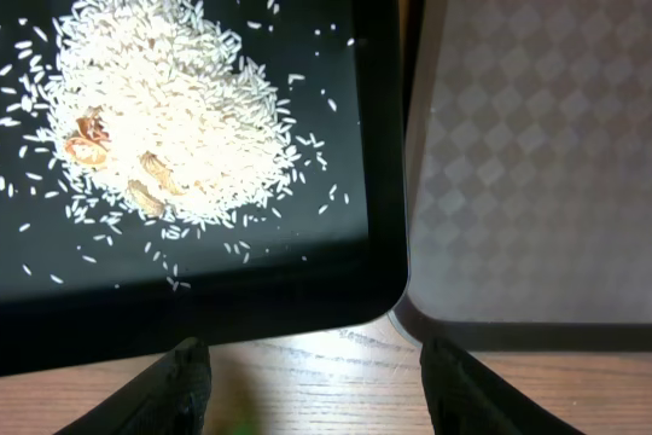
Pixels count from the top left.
[request] The black tray at (11, 324) — left of the gripper or not?
[reply] yes
[request] If the hand keeps moving straight where it points, how far until the fingertips are level with the black tray at (11, 324)? In inches, please.
[reply] about 3.6 inches
